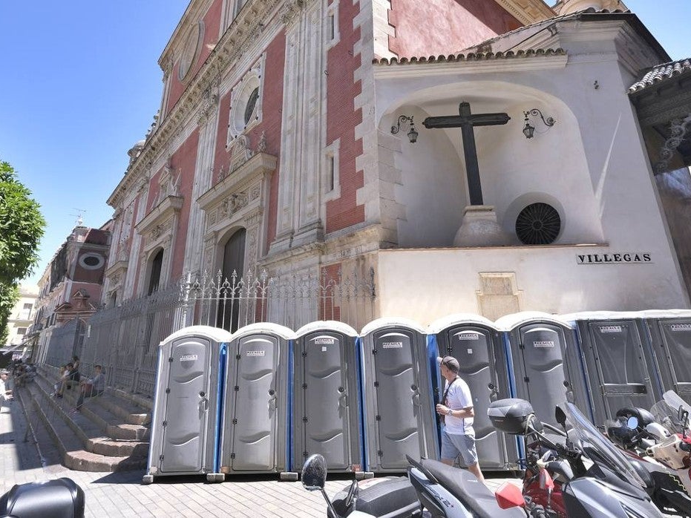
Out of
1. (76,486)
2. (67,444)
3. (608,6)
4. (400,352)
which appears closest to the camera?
(76,486)

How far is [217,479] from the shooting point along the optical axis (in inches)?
192

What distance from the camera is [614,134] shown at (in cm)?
767

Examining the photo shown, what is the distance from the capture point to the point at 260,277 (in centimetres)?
1019

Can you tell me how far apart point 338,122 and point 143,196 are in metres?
17.7

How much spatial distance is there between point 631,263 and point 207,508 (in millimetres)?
7522

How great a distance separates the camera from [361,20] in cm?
940

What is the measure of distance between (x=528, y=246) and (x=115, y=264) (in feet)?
76.4

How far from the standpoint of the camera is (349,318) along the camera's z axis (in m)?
7.53

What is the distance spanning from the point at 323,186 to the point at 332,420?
5825 mm

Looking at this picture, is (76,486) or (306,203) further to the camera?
(306,203)

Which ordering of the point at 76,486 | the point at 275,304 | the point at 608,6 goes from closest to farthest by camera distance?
1. the point at 76,486
2. the point at 275,304
3. the point at 608,6

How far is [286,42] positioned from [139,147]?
71.5ft

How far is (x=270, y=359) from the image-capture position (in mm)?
5246

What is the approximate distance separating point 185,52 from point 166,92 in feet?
9.63

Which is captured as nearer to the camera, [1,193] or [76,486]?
[76,486]

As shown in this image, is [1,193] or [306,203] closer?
[1,193]

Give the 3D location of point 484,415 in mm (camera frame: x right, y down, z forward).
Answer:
(1760, 1993, 4922)

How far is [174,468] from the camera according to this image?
491 cm

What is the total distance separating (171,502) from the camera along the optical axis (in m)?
4.31

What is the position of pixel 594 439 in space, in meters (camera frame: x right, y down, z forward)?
(1.42, 1.04, 2.23)

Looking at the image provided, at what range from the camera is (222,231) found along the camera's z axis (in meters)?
12.9

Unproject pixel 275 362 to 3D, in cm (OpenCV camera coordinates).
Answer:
(-95, 141, 526)
